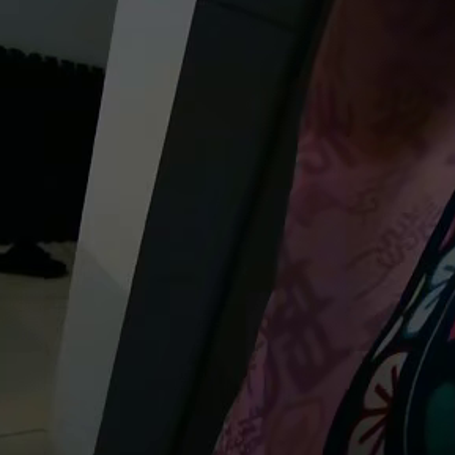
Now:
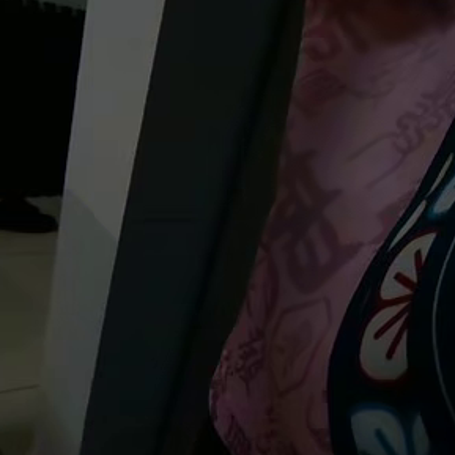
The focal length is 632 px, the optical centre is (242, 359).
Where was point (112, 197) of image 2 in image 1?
[124, 255]
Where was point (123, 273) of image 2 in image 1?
[132, 326]
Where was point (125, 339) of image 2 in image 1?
[132, 389]
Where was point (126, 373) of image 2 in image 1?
[132, 422]
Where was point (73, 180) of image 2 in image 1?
[86, 236]
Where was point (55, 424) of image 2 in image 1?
out of view
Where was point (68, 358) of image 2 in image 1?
[76, 406]
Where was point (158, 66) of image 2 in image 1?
[170, 137]
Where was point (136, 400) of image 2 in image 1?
[141, 448]
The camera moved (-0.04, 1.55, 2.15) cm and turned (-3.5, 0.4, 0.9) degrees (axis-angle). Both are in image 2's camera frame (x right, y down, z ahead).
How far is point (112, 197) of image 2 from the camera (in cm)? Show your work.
Match in image 1: (124, 255)
Lens distortion: small
With the camera's turn undone = (124, 255) rotated by (3.5, -0.4, -0.9) degrees = (116, 217)
Disparity in y = 217 - 197 = 20 px
Pixels from centre = 217 - 359 = -142 px
Depth = (focal length × move down - pixels from centre × move ahead) / disparity = (632 × 1.55 - (-142) × 2.15) / 20 = (979.6 - (-305.3)) / 20 = 1284.9 / 20 = 64.2 cm
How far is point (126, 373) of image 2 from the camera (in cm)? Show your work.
Match in image 1: (132, 422)
Lens distortion: small
With the camera's turn undone = (132, 422) rotated by (3.5, -0.4, -0.9) degrees = (129, 385)
Disparity in y = 385 - 373 = 12 px
Pixels from centre = 385 - 359 = 26 px
Depth = (focal length × move down - pixels from centre × move ahead) / disparity = (632 × 1.55 - 26 × 2.15) / 12 = (979.6 - 55.9) / 12 = 923.7 / 12 = 77.0 cm
